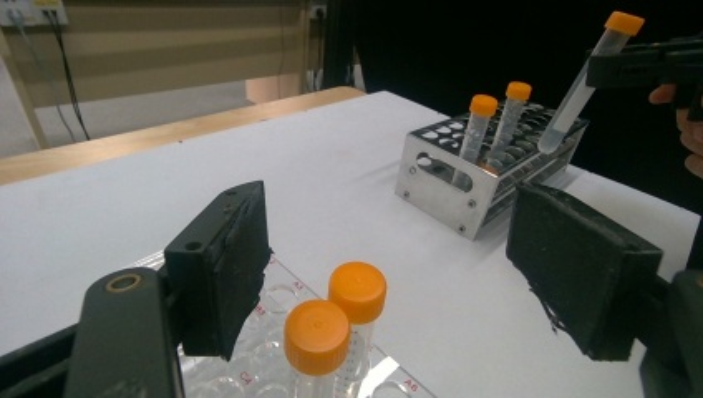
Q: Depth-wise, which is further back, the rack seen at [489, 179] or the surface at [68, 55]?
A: the surface at [68, 55]
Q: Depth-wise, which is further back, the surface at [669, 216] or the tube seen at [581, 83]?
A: the surface at [669, 216]
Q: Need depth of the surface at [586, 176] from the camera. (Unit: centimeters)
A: 48.1 cm
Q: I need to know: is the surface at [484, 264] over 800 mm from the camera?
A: no
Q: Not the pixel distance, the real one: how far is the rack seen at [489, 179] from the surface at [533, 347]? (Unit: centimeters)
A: 13.5 cm
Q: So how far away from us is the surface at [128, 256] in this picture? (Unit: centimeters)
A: 28.5 cm
